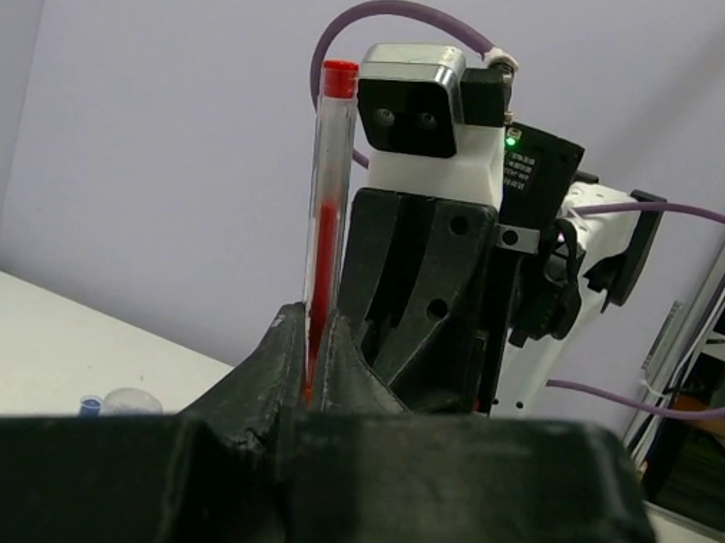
**Question:** Report the depth value at the spot at pixel column 96, row 294. (in inches) Use a full sentence.
**Answer:** The camera sees the spot at pixel column 96, row 294 at a depth of 34.5 inches.

**Question:** The spot at pixel column 333, row 184 — depth? (in inches) Use a full sentence.
**Answer:** The distance between the lens and the spot at pixel column 333, row 184 is 5.2 inches.

**Question:** Which is nearest the camera out of the spot at pixel column 464, row 314 and the spot at pixel column 454, row 537? Use a full sentence.
**Answer:** Out of the spot at pixel column 464, row 314 and the spot at pixel column 454, row 537, closest to the camera is the spot at pixel column 454, row 537.

**Question:** Measure how much further back the spot at pixel column 714, row 30 is relative to the spot at pixel column 550, row 503. (in inches) Use a full sentence.
**Answer:** The depth gap between the spot at pixel column 550, row 503 and the farther spot at pixel column 714, row 30 is 25.3 inches.

**Question:** Tell me the distance from the viewpoint to the spot at pixel column 307, row 323. (in inches) Use a full sentence.
**Answer:** In camera coordinates, the spot at pixel column 307, row 323 has a depth of 5.4 inches.

**Question:** How far do you reckon the spot at pixel column 307, row 323 is from the spot at pixel column 464, row 314? (in inches) Use a full sentence.
**Answer:** The actual distance between the spot at pixel column 307, row 323 and the spot at pixel column 464, row 314 is close to 3.6 inches.

**Question:** Please compute the straight-line distance between the spot at pixel column 454, row 537 and the spot at pixel column 96, row 294. (in inches) Use a full sentence.
**Answer:** The real-world distance between the spot at pixel column 454, row 537 and the spot at pixel column 96, row 294 is approximately 37.4 inches.

